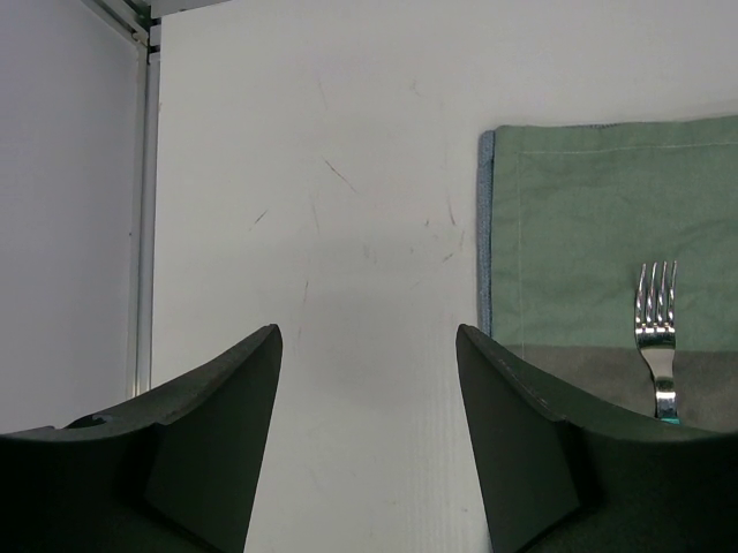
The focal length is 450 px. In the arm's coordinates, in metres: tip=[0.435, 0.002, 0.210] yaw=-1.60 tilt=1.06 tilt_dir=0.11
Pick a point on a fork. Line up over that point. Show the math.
Fork: at (654, 302)
Where the gripper would land: (434, 345)
Error right in the picture: about 0.148 m
Error up in the picture: about 0.027 m
Picture right, in the arm's axes = (cos(yaw), sin(yaw)) = (cos(-1.60), sin(-1.60)) = (-0.029, -1.000)
Picture up, in the arm's axes = (-sin(yaw), cos(yaw)) = (1.000, -0.029)
Move = error right * picture right + error up * picture up = 0.148 * (-0.029, -1.000) + 0.027 * (1.000, -0.029) = (0.023, -0.149) m
New position = tip + move = (0.435, 0.002) + (0.023, -0.149) = (0.458, -0.147) m
Length of the move = sqrt(0.023^2 + (-0.149)^2) = 0.151 m
Lined up to begin with (within 0.02 m)? 0.151 >= 0.02, so no
